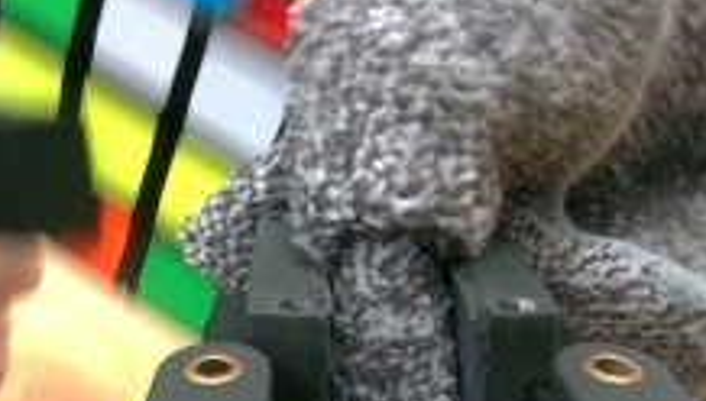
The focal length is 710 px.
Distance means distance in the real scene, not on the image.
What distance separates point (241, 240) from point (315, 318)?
0.042 metres

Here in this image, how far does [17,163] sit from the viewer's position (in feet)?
0.356

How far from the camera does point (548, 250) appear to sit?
0.316ft

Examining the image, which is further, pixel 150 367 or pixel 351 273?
pixel 150 367

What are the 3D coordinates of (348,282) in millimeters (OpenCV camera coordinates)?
(-1, 10, 81)

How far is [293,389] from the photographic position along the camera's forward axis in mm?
75

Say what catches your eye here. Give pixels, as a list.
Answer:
- cube [121, 72]

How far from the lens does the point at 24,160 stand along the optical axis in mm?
109

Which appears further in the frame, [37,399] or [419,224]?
[37,399]

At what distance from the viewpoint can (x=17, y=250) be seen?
195 mm

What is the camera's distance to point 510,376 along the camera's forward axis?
0.247 ft

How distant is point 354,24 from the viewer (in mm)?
83

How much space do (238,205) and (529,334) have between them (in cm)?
5.8

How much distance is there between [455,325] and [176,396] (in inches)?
1.33

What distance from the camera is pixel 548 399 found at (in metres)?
0.071

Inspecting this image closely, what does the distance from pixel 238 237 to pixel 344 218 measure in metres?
0.038

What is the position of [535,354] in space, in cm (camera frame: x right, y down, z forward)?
(1.9, 1.6, 7.5)
